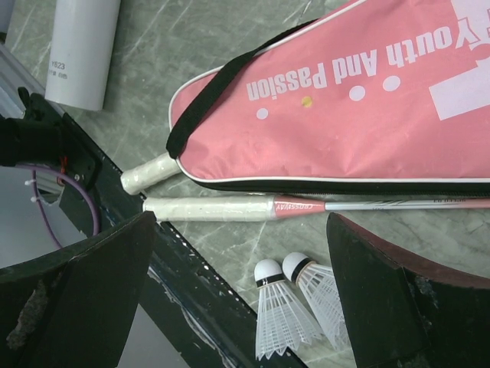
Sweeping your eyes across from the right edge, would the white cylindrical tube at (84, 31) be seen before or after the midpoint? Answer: after
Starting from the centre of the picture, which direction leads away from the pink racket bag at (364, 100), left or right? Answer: left
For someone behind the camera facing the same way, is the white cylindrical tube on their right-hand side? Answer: no
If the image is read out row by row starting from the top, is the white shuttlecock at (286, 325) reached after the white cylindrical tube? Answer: yes
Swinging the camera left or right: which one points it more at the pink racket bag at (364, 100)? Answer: right
